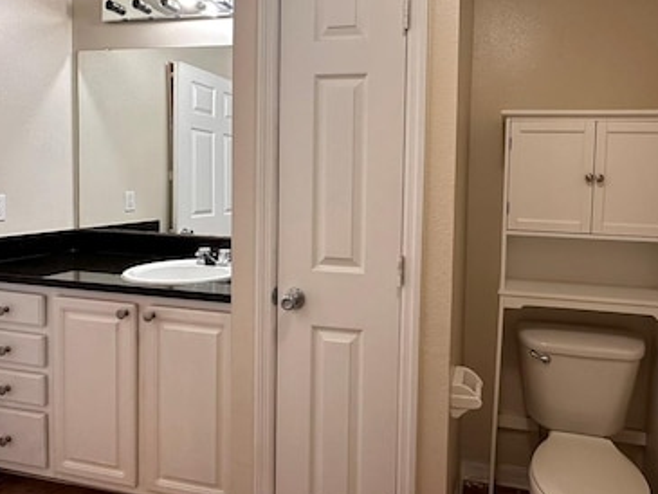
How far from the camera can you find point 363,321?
1532 millimetres

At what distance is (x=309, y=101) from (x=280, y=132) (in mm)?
135

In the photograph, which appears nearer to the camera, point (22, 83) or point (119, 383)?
point (119, 383)

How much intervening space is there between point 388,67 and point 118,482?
188 centimetres

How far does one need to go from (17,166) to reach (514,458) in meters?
2.63

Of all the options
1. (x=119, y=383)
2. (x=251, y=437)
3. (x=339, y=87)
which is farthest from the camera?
(x=119, y=383)

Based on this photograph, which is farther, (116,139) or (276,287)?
(116,139)

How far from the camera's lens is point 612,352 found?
1.68 metres

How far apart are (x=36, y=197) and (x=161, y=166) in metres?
0.60

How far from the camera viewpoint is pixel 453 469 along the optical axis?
5.95 ft

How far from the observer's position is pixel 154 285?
1953 mm

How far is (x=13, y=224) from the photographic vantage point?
255 cm

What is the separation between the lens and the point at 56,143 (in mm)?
2665

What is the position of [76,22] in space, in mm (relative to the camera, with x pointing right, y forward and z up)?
(-1259, 2641, 1166)

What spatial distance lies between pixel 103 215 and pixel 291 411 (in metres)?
1.65

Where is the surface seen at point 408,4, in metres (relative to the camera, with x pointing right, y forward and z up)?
(0.23, 1.33, 0.71)

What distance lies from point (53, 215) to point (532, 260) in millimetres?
2351

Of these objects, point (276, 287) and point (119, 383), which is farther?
point (119, 383)

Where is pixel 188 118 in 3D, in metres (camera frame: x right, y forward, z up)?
(-0.65, 2.44, 0.64)

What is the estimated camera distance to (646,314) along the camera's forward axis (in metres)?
1.61

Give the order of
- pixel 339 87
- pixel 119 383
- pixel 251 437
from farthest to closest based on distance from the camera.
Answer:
pixel 119 383, pixel 251 437, pixel 339 87

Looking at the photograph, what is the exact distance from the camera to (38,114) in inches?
101

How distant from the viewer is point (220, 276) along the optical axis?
2220 mm
